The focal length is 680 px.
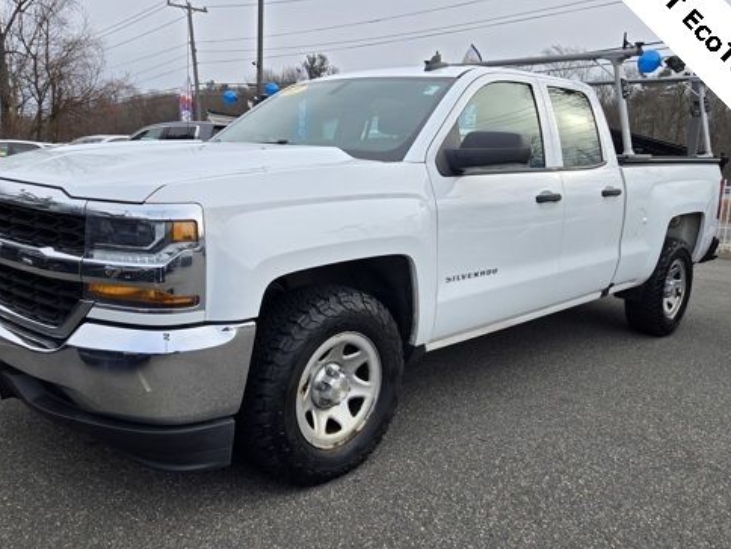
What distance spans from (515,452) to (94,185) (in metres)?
2.24

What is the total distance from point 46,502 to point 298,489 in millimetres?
995

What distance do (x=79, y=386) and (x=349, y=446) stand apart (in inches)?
45.8

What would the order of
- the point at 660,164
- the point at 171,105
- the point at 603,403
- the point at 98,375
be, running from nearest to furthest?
1. the point at 98,375
2. the point at 603,403
3. the point at 660,164
4. the point at 171,105

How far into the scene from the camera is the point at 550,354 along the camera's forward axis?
16.0 feet

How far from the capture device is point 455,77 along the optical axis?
11.8 ft

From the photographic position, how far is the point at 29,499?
2677mm

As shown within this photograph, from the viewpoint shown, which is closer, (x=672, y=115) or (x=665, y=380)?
(x=665, y=380)

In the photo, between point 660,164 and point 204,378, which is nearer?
point 204,378

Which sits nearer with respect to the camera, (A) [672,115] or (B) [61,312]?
(B) [61,312]

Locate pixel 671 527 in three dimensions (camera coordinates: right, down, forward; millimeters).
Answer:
(1202, 992, 2687)

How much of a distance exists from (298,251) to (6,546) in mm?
1466

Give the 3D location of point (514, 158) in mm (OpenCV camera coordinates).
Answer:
(685, -537, 3120)

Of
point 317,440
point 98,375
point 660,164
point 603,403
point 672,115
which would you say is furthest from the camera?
point 672,115

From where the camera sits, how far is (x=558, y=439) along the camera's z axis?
3.44m

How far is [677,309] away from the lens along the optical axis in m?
5.59

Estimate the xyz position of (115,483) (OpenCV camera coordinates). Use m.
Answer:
(-1.05, 0.88, 2.84)

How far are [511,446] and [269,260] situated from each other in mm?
1649

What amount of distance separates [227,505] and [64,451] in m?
0.91

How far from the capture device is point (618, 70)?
497 centimetres

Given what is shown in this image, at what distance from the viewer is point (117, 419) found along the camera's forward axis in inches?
93.1

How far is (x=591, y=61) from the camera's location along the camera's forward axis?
17.1 ft

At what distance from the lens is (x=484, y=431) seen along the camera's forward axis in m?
3.51
